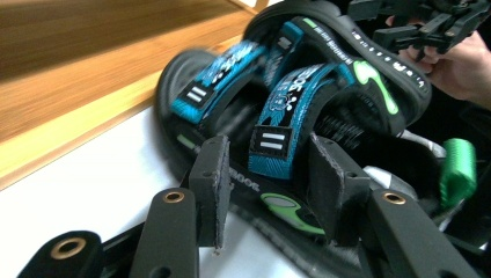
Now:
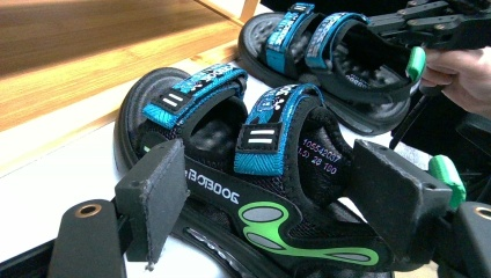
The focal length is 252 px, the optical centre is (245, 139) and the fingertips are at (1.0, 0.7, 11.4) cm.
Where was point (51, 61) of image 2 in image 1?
[91, 52]
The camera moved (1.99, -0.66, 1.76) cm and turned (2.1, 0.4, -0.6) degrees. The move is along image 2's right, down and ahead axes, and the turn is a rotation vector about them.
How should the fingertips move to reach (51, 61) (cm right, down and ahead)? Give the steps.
In image 1: (91, 52)
Lens distortion: small
Corrected for the turn = (91, 52) rotated by (-2.1, -0.4, 0.6) degrees = (91, 60)
Shift in x = 91 - 51 = 40 px
Pixels from centre = 91 - 245 = -154 px
Depth = (focal length * move right - pixels from centre * move ahead) / shift = (252 * 1.99 - (-154) * 1.76) / 40 = (501.48 - (-271.04)) / 40 = 772.52 / 40 = 19.3 cm
Right of the camera = (x - centre x) * depth / focal length = (51 - 245) * 19.3 / 252 = -14.9 cm
Down from the camera = (y - centre y) * depth / focal length = (61 - 139) * 19.3 / 252 = -6.0 cm
From the fingertips = (right, down, depth) - fingertips = (-14.9, -6.0, 19.3) - (1.0, 0.7, 11.4) = (-15.9, -6.7, 7.9) cm
Would the fingertips close on that exact spot? no
